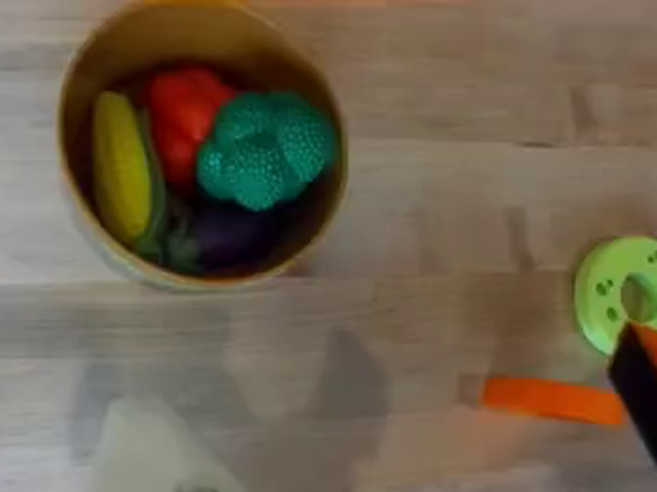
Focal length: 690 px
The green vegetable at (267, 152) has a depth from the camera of 34.2 centimeters.
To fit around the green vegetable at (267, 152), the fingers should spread 6.8 centimeters.
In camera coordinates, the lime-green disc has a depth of 50.8 centimeters.
